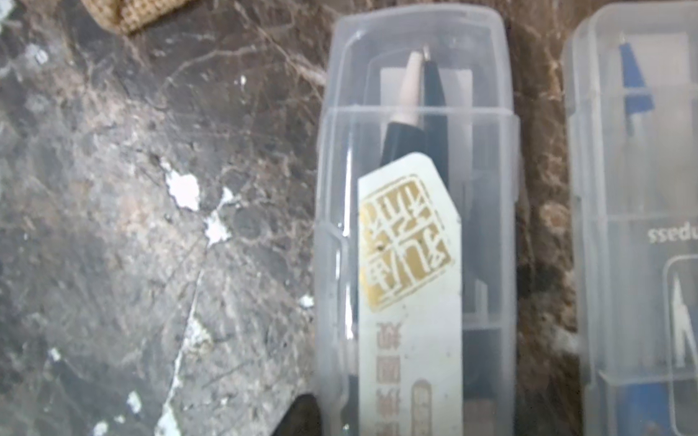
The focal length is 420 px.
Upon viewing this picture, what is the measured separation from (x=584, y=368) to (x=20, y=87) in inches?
6.14

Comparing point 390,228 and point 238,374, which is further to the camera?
point 238,374

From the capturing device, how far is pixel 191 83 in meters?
0.113

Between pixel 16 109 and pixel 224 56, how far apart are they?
0.054m

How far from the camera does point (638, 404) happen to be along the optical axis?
0.090 meters

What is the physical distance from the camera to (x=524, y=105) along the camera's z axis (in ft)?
0.337

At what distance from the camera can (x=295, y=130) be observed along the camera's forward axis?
11.1 cm

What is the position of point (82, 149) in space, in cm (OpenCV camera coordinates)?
(-6.6, -1.7, 11.8)

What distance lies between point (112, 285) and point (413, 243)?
0.263ft

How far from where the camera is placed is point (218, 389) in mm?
118

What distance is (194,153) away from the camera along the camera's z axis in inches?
4.50

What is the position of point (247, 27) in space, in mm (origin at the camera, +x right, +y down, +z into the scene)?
(-25, -46, 110)

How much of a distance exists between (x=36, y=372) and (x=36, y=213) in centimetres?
3.7

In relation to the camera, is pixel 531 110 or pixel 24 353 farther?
pixel 24 353

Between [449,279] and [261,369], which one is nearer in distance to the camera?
[449,279]

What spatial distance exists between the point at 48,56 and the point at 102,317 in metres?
0.063

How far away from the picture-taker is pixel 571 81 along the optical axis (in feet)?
0.306

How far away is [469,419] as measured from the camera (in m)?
0.088

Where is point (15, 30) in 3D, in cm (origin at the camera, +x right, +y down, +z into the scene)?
(-8.3, -4.5, 11.8)

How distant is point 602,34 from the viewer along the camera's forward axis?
8.5 centimetres

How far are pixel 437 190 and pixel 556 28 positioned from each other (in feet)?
0.185
